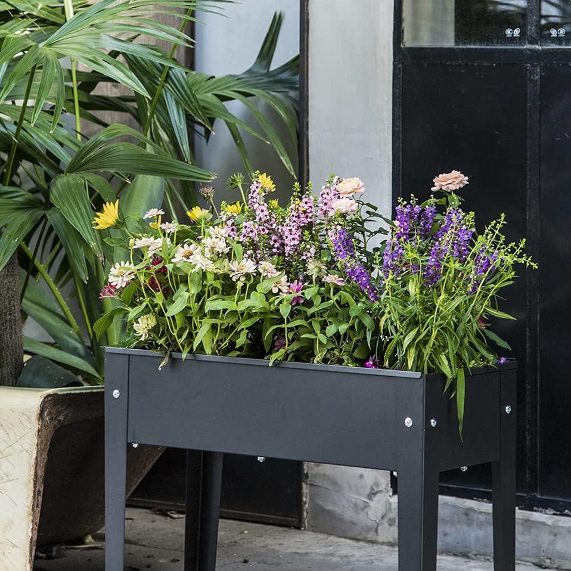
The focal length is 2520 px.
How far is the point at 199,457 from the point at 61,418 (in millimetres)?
378

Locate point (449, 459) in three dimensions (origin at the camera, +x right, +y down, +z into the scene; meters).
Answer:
(0.34, 0.36, 5.21)

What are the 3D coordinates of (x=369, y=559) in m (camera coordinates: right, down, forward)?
(0.24, 0.78, 7.18)

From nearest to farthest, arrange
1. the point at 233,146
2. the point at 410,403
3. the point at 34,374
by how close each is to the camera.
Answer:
the point at 410,403
the point at 34,374
the point at 233,146

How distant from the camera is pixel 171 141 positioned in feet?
23.1

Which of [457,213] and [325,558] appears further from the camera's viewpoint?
[325,558]

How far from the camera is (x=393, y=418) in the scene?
512 cm

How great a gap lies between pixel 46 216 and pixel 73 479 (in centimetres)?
84

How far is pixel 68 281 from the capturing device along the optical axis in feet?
27.3

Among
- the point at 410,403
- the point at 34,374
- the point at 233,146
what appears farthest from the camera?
the point at 233,146

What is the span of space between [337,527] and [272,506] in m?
0.32

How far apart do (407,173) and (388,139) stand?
0.41 ft

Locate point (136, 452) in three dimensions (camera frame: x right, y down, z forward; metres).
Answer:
(-0.40, 0.44, 6.72)

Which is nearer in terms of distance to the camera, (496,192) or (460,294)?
(460,294)

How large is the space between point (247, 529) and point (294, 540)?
284 millimetres

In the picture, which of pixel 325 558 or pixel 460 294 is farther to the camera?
pixel 325 558

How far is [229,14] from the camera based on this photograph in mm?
8309

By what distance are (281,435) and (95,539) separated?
2.23 meters

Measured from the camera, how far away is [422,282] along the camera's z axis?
512cm

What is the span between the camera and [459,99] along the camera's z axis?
717 centimetres

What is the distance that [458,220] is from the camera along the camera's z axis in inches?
208

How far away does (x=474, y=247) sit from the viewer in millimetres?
5264

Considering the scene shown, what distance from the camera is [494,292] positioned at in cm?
527
